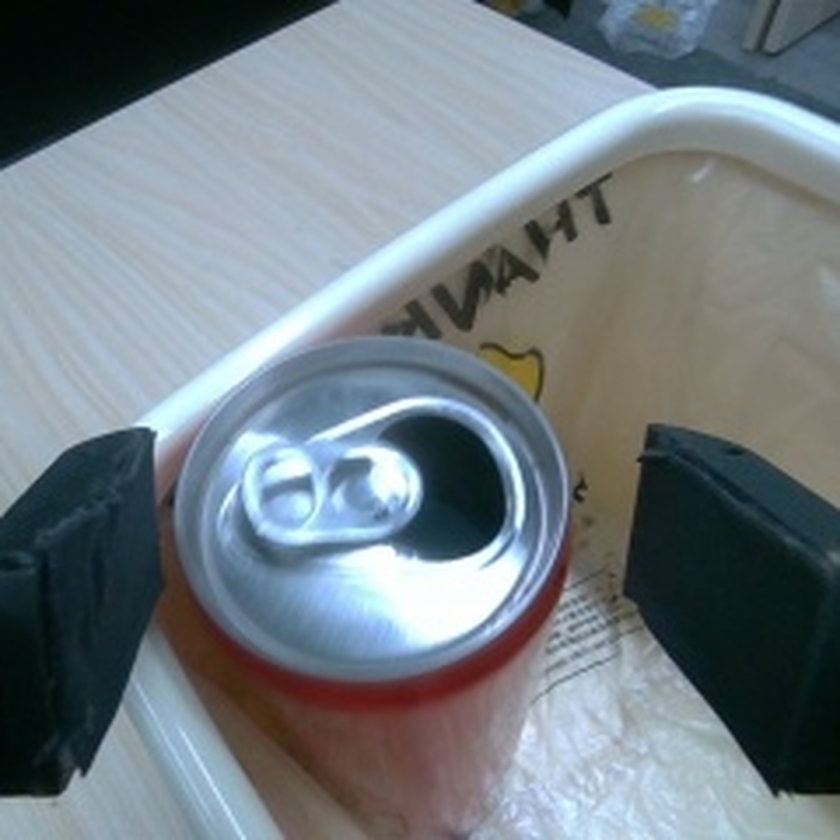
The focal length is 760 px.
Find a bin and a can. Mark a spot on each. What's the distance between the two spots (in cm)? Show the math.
Bin: at (719, 271), depth: about 17.1 cm
Can: at (372, 498), depth: about 10.6 cm
Gap across the image: about 9.4 cm
Depth gap = 17.1 - 10.6 = 6.5 cm
Distance = sqrt(gap across the image^2 + depth gap^2) = sqrt(9.4^2 + 6.5^2) = 11.4 cm
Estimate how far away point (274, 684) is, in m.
0.104
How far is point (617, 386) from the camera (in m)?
0.210
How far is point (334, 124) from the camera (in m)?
0.403
